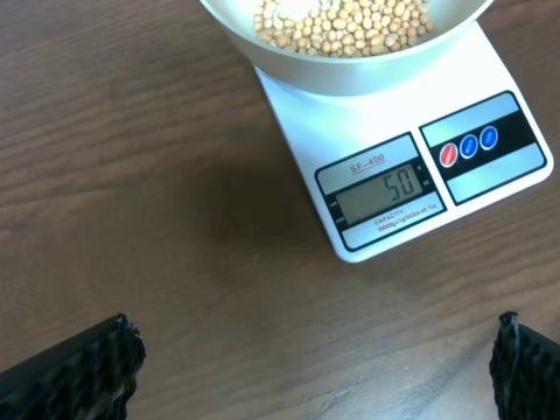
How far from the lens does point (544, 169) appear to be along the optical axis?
0.222 m

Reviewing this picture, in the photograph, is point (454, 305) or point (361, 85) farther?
point (454, 305)

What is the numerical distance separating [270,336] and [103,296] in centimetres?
11.1

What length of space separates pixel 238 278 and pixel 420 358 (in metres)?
0.123

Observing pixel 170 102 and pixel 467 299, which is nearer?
pixel 467 299

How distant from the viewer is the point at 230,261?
0.817 ft

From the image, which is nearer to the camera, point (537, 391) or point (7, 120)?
point (537, 391)

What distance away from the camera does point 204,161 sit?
26.8cm

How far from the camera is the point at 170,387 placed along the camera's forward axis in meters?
0.236

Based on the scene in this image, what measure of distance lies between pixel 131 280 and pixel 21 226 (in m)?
0.088

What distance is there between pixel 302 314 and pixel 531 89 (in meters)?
0.223

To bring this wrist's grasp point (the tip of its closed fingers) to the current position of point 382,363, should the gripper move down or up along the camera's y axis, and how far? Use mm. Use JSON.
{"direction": "down", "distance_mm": 59}

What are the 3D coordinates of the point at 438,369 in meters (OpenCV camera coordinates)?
(0.095, 0.096, 0.218)

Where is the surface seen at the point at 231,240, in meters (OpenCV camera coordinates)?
(-0.031, 0.020, 0.252)

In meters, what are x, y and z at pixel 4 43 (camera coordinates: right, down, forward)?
(-0.211, -0.128, 0.312)

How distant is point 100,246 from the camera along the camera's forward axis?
0.862 feet

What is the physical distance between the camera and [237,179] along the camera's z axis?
26.2 cm

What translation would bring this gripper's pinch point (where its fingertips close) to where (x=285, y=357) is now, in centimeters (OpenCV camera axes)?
(-0.5, 5.6, 13.6)

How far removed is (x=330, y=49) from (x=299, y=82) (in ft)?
0.154

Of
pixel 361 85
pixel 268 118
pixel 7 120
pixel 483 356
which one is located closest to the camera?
pixel 361 85

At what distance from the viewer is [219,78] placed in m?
0.282

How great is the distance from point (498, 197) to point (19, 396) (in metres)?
0.241

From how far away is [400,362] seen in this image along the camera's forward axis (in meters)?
0.221

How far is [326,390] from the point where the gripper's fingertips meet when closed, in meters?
0.150

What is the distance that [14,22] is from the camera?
1.037 feet

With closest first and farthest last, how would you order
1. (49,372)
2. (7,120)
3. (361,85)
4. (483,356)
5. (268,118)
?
(49,372), (361,85), (483,356), (268,118), (7,120)

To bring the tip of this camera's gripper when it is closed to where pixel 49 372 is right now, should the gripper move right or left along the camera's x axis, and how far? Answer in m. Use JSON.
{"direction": "left", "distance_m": 0.050}
